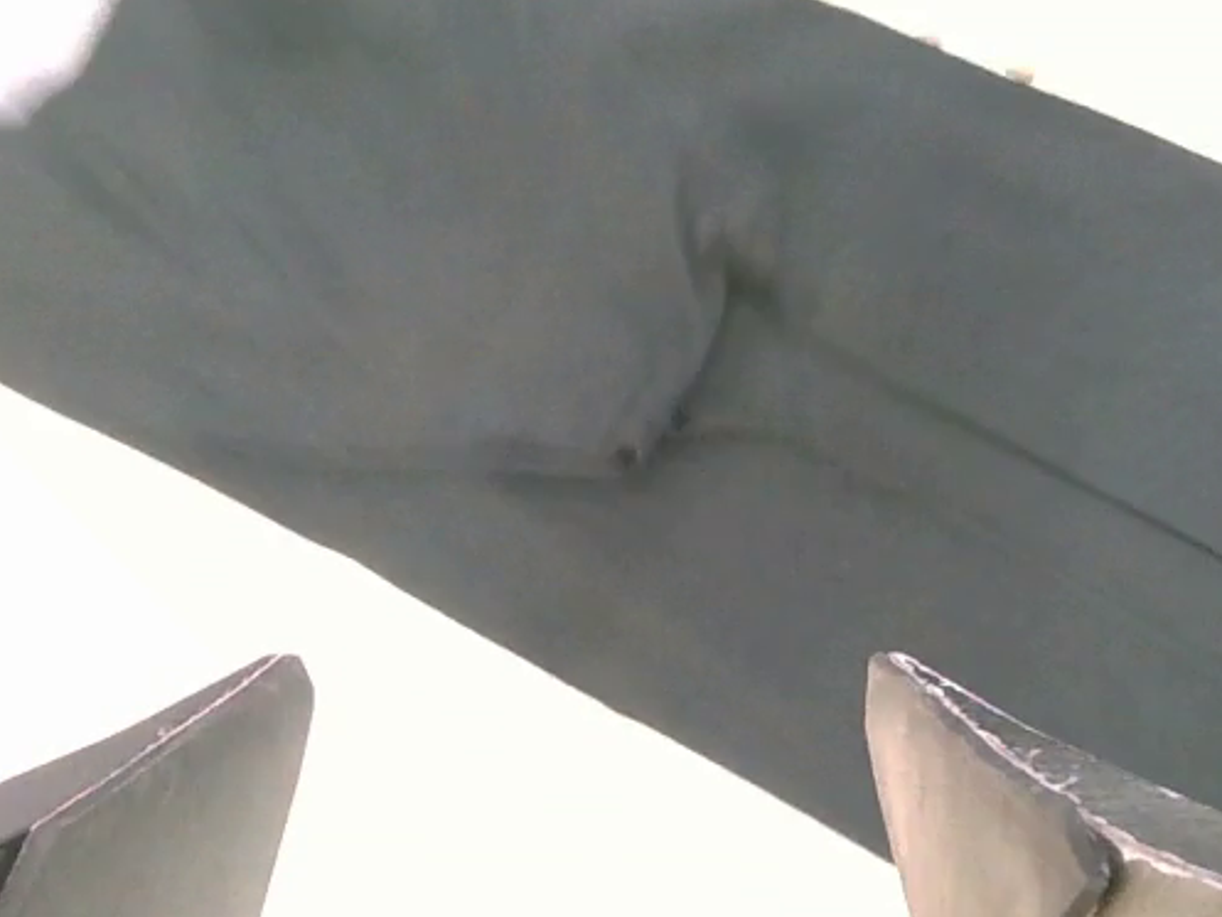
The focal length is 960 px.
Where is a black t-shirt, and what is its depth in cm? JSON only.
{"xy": [819, 288], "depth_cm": 32.0}
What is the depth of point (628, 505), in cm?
31.4
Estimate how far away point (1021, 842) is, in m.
0.092
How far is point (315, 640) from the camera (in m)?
0.314
